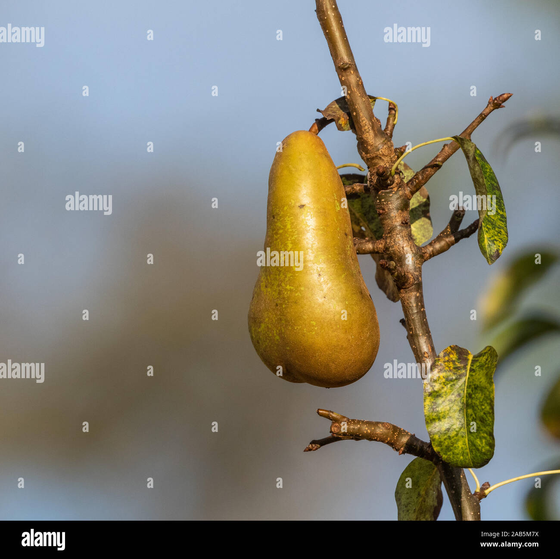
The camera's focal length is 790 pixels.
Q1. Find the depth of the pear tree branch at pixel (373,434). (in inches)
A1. Depth: 13.7 inches.

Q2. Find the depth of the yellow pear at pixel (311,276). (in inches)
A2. Depth: 13.9 inches.

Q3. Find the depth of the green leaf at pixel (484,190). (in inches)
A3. Depth: 13.5 inches.

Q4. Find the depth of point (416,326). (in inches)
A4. Depth: 14.6 inches.

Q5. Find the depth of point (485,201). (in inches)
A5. Depth: 13.5 inches.

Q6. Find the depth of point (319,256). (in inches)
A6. Depth: 14.0 inches.

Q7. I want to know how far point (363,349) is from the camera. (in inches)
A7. Around 14.0 inches.

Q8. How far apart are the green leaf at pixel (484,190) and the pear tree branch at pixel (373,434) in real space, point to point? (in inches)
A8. The distance is about 4.6 inches.

